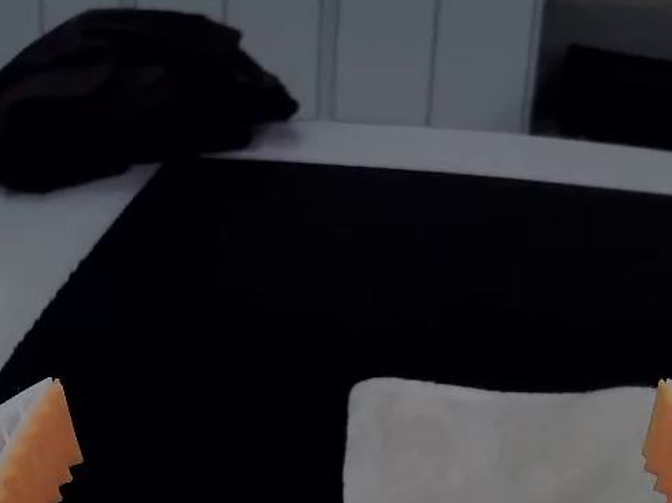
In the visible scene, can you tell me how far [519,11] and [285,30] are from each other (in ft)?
3.688

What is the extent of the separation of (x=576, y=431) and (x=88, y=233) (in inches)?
19.94

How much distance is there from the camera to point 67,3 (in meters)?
3.478

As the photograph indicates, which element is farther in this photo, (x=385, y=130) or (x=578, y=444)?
(x=385, y=130)

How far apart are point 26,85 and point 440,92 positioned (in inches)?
117.25

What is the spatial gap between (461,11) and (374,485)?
329.0 centimetres

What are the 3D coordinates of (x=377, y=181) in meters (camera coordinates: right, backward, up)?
(0.046, -0.843, 0.079)

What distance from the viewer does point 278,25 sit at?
3477 mm

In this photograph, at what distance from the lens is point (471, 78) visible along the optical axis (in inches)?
138.58

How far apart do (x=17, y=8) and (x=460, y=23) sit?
2.331m

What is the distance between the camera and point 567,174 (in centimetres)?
95.6

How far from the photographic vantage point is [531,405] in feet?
1.509

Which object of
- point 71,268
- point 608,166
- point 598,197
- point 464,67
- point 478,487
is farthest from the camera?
point 464,67

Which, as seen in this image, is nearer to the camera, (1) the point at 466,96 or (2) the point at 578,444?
(2) the point at 578,444

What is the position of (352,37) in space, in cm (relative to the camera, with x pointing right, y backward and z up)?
(7.2, -347.6, 102.4)

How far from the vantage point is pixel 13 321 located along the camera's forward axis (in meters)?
0.554

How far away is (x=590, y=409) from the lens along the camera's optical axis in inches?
17.82

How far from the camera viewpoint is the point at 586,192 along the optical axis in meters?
0.855

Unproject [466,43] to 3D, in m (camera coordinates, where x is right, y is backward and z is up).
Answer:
(0.612, -3.441, 1.001)

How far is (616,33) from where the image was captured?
12.590 feet

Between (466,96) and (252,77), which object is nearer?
(252,77)

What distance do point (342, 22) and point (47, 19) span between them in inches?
61.95

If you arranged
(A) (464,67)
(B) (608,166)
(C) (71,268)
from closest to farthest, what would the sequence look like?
1. (C) (71,268)
2. (B) (608,166)
3. (A) (464,67)
